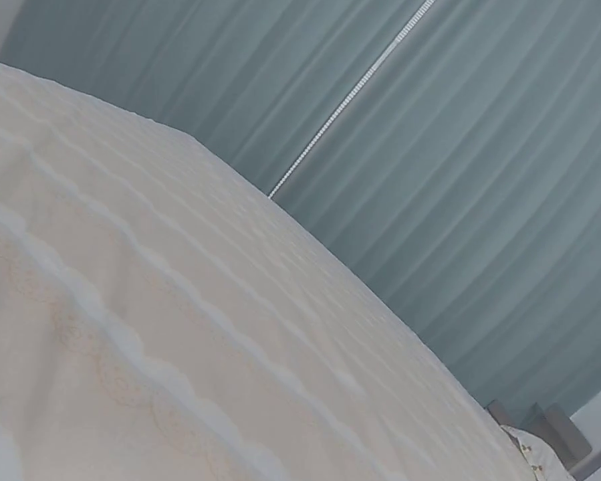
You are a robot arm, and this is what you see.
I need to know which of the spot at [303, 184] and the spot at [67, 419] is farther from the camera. the spot at [303, 184]
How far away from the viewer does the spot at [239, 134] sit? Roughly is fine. 1.3 m
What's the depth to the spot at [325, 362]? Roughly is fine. 0.3 m
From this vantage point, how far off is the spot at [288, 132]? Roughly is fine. 1.3 m
